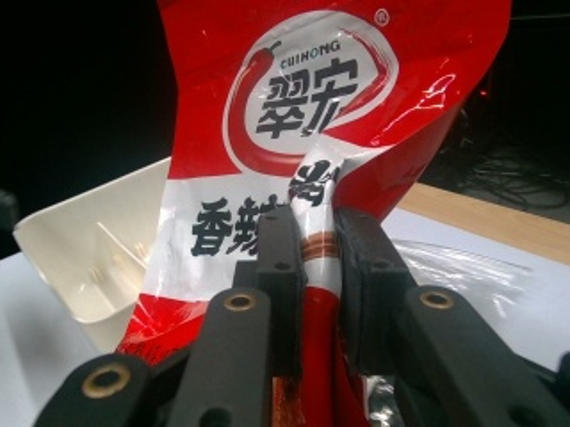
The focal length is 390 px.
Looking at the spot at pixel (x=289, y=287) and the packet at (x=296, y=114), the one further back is the packet at (x=296, y=114).
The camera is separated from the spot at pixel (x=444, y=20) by 13 centimeters.
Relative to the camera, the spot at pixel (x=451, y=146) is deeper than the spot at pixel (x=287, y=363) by 168 centimeters.
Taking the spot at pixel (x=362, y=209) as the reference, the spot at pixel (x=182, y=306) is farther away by 3 centimeters.
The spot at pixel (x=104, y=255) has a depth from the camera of 39 centimeters.
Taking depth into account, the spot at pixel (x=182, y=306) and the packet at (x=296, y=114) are 10 centimeters apart.
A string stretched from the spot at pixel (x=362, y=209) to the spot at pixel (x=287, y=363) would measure 7 centimeters.
